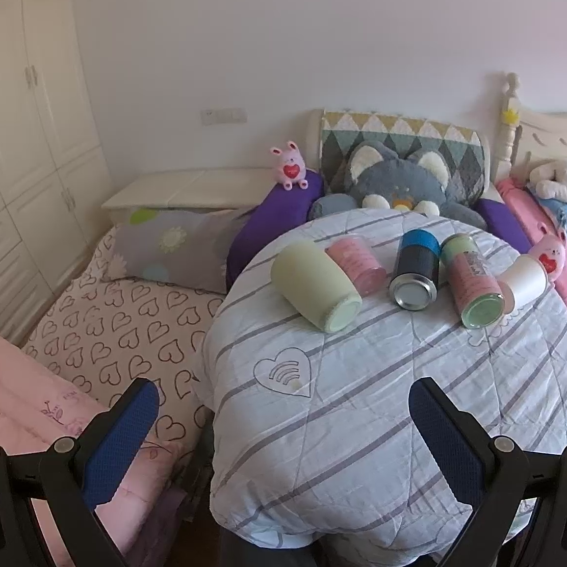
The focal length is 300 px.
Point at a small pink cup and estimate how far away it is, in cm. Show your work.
Position in the image: (352, 252)
Edges: (339, 238), (379, 288)
Span in pixels = sqrt((379 - 339)^2 + (288 - 238)^2) = 64 px
True span: about 8.7 cm
Distance from the camera = focal length * true span / span in pixels = 300 * 8.7 / 64 = 40.8 cm
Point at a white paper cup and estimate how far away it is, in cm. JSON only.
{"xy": [524, 281], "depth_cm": 32.9}
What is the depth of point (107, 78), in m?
1.216
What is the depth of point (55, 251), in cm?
142.1
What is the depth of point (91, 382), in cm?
81.7
